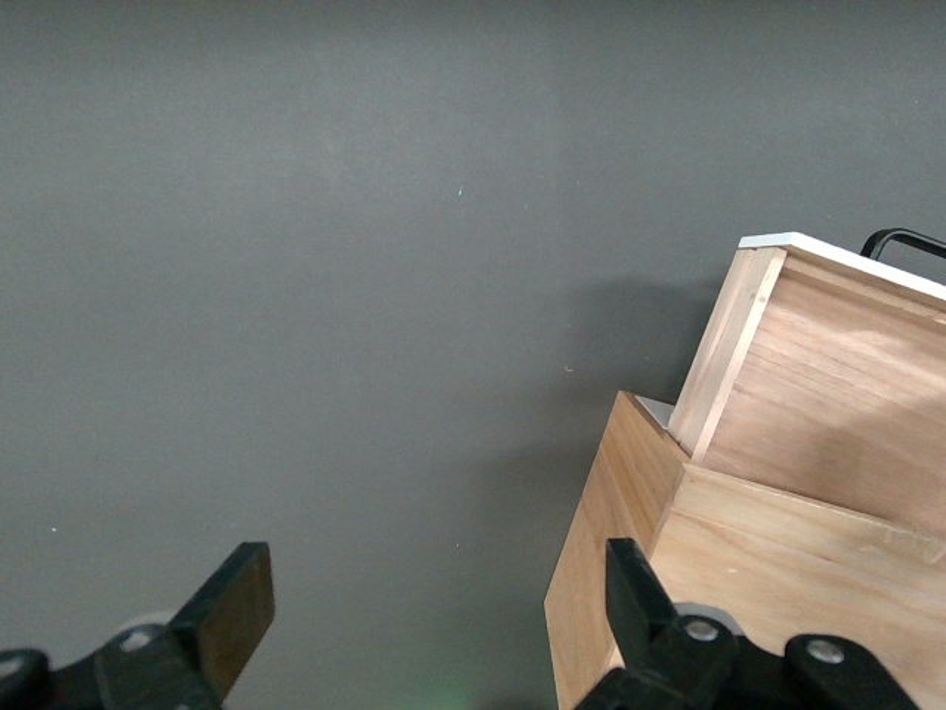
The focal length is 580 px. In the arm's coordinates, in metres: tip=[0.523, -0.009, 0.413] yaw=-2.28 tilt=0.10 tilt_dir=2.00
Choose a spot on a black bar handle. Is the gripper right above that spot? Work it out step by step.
Black bar handle: pixel (908, 237)
Spot straight below the gripper: (484, 348)
Gap right in the image ≈ 0.308 m
Gap up in the image ≈ 0.099 m
Image right, in the arm's axes = (cos(yaw), sin(yaw)) = (cos(-2.28), sin(-2.28)) = (-0.651, -0.759)
Image up, in the arm's axes = (-sin(yaw), cos(yaw)) = (0.759, -0.651)
Move = gap right × image right + gap up × image up = 0.308 × (-0.651, -0.759) + 0.099 × (0.759, -0.651) = (-0.125, -0.298) m
Target = tip + move = (0.523, -0.009) + (-0.125, -0.298) = (0.398, -0.307) m
Length of the move = √((-0.125)² + (-0.298)²) = 0.323 m
Lined up (within 0.02 m)? 0.323 ≥ 0.02, so no
